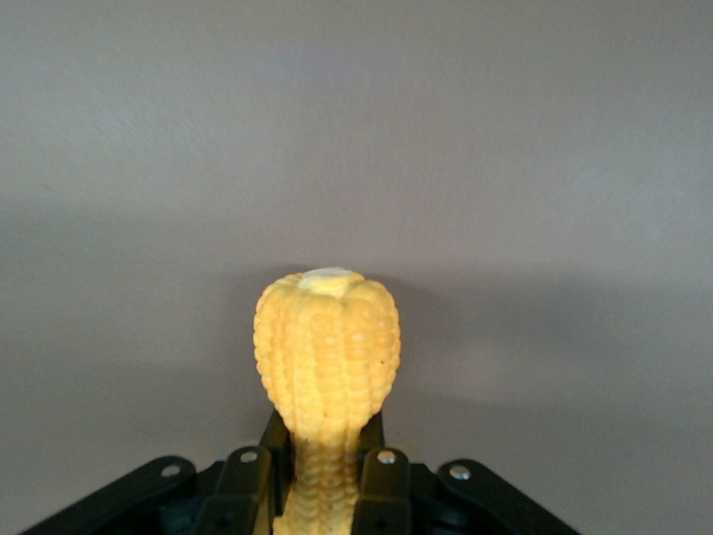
Operator: Compute the depth of the surface at (694, 65) in camera coordinates. Measure in cm. Digits only.
Robot: 16.7
Operator: What's the depth to the surface at (101, 80) in cm? Digits only.
Robot: 17.1
Operator: Point to the corn.
Robot: (325, 346)
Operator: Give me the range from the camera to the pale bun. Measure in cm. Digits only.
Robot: Pale bun not visible.
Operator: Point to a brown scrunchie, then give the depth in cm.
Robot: No brown scrunchie visible.
